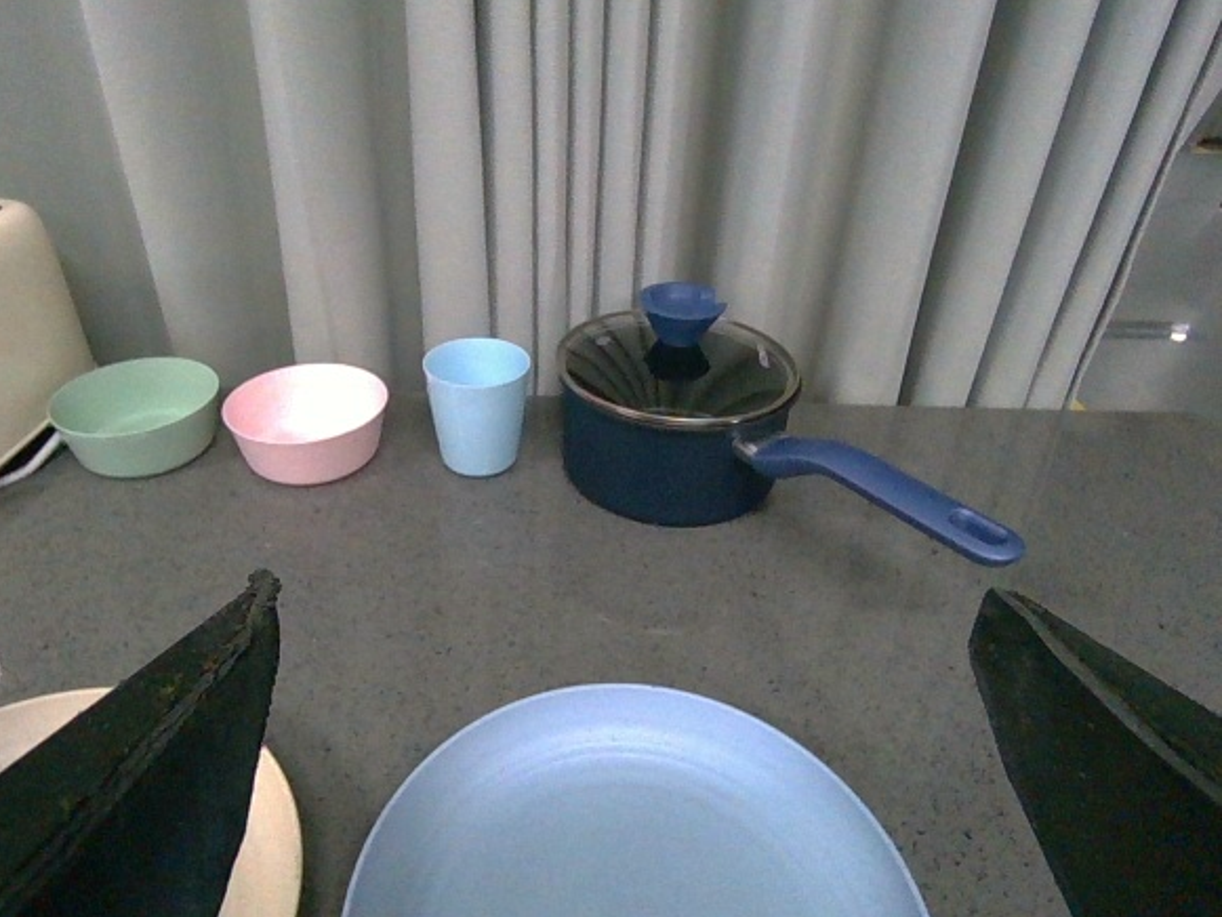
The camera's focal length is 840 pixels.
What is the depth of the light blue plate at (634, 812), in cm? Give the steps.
True size ≈ 19.8 cm
Edges: (390, 801), (863, 801)
Size in the image = 863 - 390 = 473 px
Depth = focal length × true size / size in the image = 840 × 19.8 / 473 = 35.2 cm
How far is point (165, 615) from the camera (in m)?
0.480
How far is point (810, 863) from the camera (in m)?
0.346
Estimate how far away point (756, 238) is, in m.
0.649
